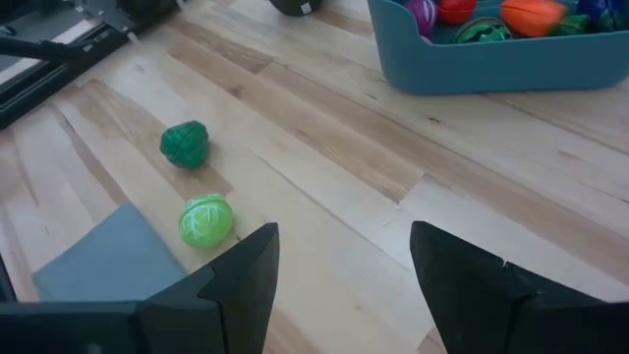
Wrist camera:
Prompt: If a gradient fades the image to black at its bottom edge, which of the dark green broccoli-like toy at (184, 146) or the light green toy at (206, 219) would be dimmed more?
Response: the light green toy

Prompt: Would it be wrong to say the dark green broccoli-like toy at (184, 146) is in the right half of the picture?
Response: yes

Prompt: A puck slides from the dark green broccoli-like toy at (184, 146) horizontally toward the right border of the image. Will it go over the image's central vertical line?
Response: yes

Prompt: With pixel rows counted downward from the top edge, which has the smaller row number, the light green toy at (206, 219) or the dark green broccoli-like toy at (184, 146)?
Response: the dark green broccoli-like toy

